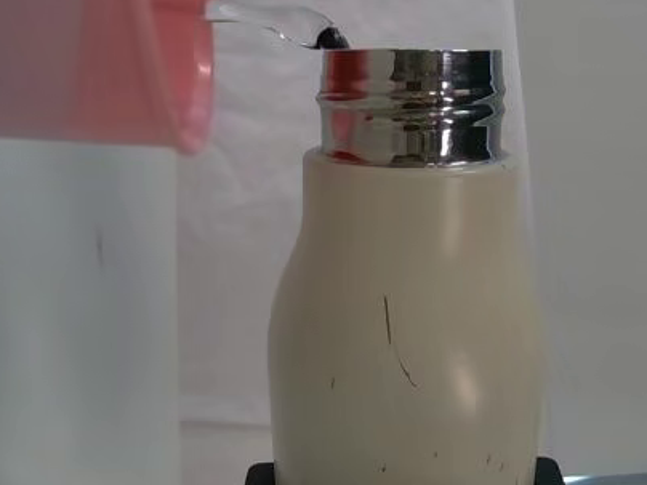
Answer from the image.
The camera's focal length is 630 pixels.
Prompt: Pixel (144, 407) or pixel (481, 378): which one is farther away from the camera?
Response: pixel (144, 407)

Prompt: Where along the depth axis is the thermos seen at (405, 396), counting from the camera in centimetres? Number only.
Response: 12.8

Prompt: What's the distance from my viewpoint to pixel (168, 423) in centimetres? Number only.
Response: 43.1

